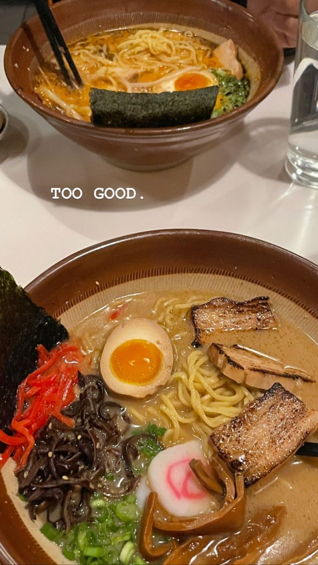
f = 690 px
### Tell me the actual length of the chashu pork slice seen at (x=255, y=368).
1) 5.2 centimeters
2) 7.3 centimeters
2

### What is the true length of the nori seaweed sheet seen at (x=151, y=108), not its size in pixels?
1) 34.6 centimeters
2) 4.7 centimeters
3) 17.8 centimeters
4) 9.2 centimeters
4

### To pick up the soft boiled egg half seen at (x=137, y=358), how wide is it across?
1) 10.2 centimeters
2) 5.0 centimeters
2

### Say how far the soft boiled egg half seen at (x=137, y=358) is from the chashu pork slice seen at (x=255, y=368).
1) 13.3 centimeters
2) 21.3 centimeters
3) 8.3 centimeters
3

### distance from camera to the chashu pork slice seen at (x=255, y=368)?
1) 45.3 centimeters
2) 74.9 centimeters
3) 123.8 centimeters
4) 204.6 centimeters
1

